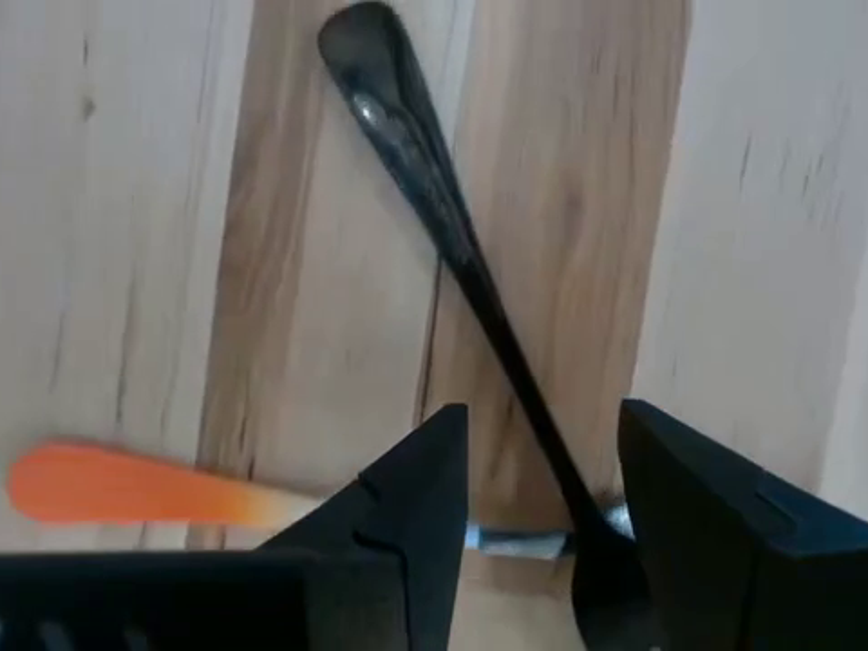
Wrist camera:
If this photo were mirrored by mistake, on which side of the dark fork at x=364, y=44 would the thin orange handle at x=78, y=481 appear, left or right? right
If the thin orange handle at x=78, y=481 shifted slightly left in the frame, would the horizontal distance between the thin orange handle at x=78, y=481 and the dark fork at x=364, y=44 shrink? no
